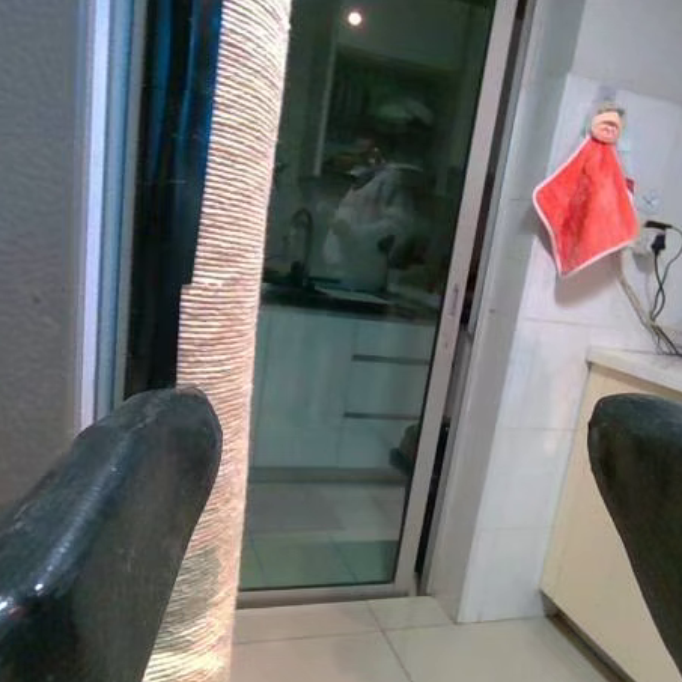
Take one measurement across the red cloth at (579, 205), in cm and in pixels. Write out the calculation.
Real size: about 17.0 cm
Endpoints: (543, 218), (628, 188)
Size in the image = sqrt((628 - 543)^2 + (218 - 188)^2) = 90 px
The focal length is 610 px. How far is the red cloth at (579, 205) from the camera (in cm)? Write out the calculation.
Depth = focal length * real size / size in the image = 610 * 17.0 / 90 = 115.2 cm
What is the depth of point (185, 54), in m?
0.13
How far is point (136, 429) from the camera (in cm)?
7.8
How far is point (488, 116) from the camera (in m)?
1.26
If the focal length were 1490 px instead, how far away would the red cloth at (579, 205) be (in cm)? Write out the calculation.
Depth = focal length * real size / size in the image = 1490 * 17.0 / 90 = 281.4 cm
